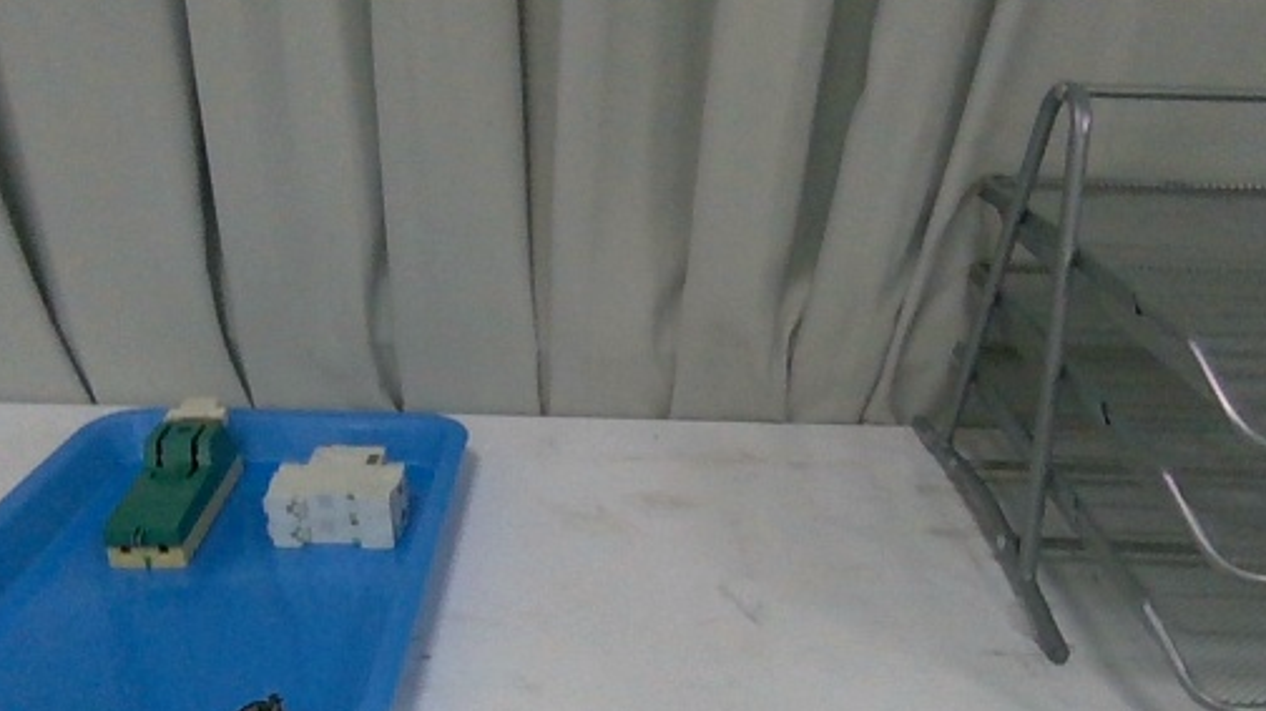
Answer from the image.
In this image, is the green-and-cream block at pixel [174, 488] narrower than 3 in?
Yes.
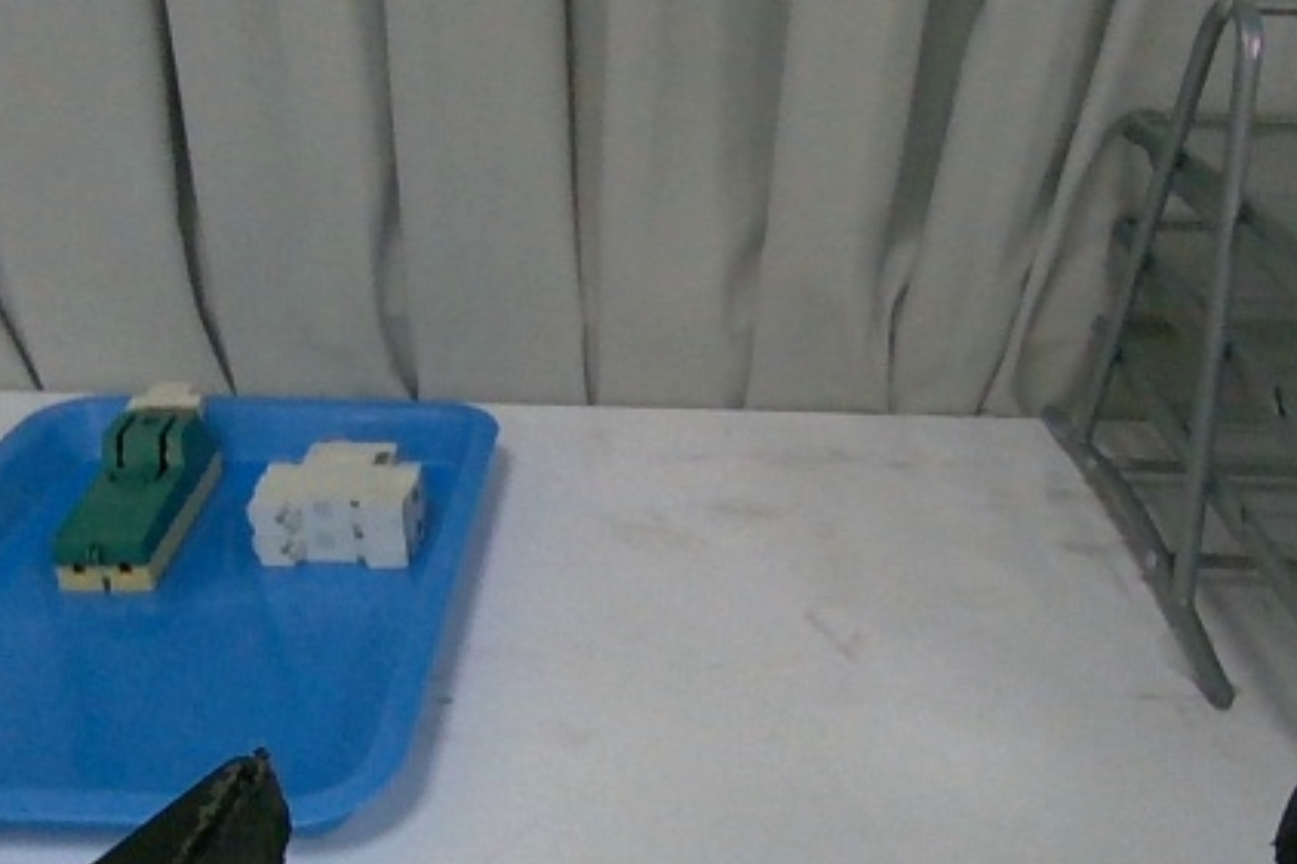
In this image, is the green-and-cream switch block at pixel [136, 496] narrower than 3 in?
Yes.
